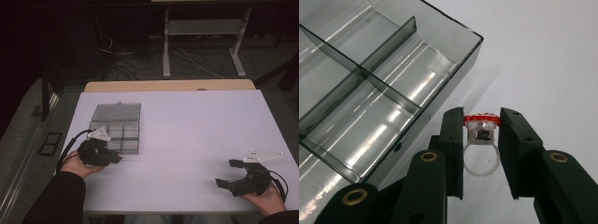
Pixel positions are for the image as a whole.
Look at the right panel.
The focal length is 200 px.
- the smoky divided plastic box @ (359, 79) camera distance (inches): 6.2
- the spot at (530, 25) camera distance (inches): 8.1
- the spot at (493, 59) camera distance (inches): 7.4
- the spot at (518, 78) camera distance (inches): 7.2
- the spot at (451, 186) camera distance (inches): 3.2
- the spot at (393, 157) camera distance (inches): 4.7
